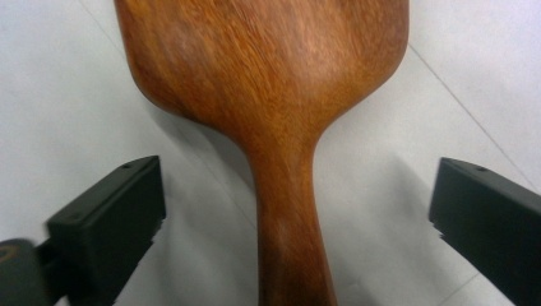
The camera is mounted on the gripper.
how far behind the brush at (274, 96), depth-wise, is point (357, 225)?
32 mm.
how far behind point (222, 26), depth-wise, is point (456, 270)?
34 mm.
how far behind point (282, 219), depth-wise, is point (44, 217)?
27 mm.
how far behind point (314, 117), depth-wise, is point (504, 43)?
33 mm.
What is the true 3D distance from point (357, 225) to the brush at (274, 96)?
62 mm.
